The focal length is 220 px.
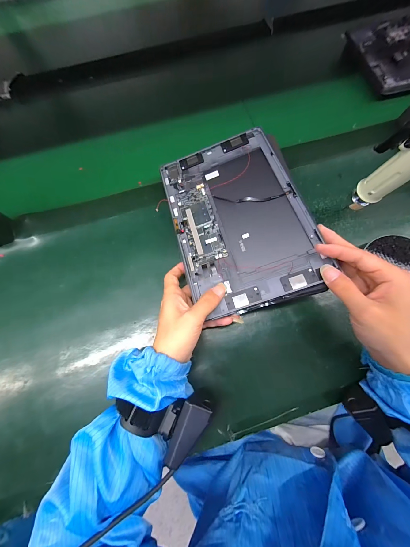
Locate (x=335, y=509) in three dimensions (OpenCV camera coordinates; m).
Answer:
(0.120, 0.217, 0.204)

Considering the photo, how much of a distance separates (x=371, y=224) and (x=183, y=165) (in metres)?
0.313

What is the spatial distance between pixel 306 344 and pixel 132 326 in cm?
24.5

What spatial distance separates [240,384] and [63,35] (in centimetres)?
93.4

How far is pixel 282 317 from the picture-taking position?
1.031 feet

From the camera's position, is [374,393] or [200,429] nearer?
[200,429]

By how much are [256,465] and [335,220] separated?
1.202 ft

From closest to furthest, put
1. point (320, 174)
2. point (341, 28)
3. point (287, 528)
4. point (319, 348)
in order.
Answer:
1. point (287, 528)
2. point (319, 348)
3. point (320, 174)
4. point (341, 28)

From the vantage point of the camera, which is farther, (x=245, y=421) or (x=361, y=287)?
(x=245, y=421)

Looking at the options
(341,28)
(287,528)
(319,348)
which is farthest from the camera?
(341,28)

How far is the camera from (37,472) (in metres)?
0.269

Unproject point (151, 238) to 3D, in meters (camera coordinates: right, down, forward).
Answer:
(-0.085, -0.056, 0.350)

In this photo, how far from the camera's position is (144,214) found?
0.358 m

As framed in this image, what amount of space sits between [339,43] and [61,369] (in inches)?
31.15

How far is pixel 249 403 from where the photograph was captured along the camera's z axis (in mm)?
286

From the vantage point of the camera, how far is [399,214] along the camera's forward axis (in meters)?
0.357

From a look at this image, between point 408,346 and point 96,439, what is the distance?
30.2 centimetres

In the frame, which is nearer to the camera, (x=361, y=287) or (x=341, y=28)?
(x=361, y=287)

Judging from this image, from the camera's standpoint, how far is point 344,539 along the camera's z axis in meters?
0.180

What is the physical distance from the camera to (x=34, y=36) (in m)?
0.586

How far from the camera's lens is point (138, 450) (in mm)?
219

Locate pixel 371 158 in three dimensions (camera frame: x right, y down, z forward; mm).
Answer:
(274, -190, 365)

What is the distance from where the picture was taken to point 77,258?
0.347 m
